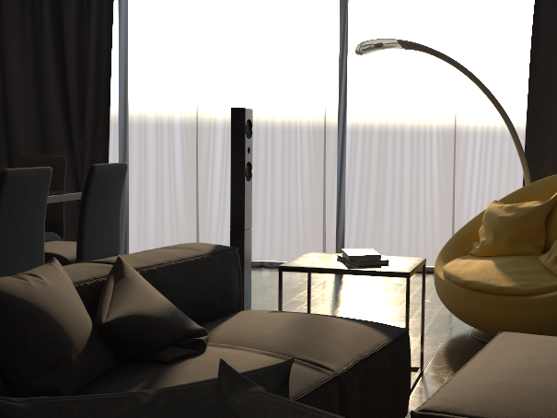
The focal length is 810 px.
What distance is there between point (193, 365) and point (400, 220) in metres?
4.40

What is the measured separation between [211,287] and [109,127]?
4046 mm

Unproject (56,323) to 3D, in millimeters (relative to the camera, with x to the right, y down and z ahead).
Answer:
(-597, 314, 2384)

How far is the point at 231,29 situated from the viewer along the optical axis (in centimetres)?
696

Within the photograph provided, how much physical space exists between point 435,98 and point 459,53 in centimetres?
41

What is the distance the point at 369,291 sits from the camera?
5987mm

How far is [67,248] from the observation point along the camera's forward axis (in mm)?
4791

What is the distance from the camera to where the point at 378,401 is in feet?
9.43

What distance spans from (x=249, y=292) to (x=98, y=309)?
57.5 inches

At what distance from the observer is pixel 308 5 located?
22.2 ft

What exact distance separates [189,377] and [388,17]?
15.8 ft

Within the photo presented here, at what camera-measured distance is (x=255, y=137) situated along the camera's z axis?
6999 mm

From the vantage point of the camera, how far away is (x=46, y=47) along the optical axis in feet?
23.4

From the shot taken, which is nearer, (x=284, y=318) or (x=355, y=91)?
(x=284, y=318)

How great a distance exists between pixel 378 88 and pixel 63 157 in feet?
8.33

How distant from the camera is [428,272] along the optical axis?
22.3ft

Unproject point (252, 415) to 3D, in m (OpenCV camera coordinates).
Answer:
(-0.03, 0.29, 1.18)

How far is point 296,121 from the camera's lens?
6935 millimetres

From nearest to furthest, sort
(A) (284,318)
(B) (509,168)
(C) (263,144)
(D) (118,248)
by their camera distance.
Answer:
1. (A) (284,318)
2. (D) (118,248)
3. (B) (509,168)
4. (C) (263,144)

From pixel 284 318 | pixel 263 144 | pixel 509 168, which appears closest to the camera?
pixel 284 318

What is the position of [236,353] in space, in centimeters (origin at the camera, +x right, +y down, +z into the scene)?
(-13, 47, 270)

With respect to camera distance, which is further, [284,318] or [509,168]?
[509,168]

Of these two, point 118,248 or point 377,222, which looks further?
point 377,222
